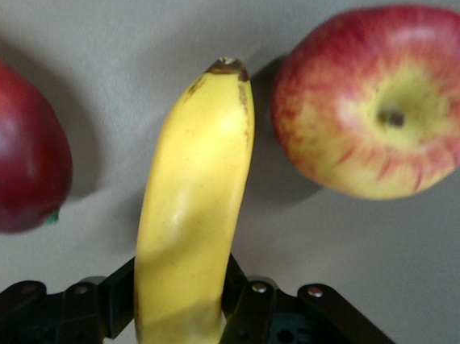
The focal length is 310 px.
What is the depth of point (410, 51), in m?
0.10
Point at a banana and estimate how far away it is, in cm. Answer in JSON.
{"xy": [194, 223], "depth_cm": 10.8}
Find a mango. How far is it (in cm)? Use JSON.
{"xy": [1, 151], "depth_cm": 12.1}
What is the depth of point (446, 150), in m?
0.10
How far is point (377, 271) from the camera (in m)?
0.18
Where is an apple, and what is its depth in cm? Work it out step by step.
Pixel: (370, 102)
Edges: (365, 9), (365, 197)
Apparent span = 197 − 9 = 188 px
Real span ≈ 6.4 cm
Depth = focal length × real span / apparent span = 310 × 6.4 / 188 = 10.6 cm
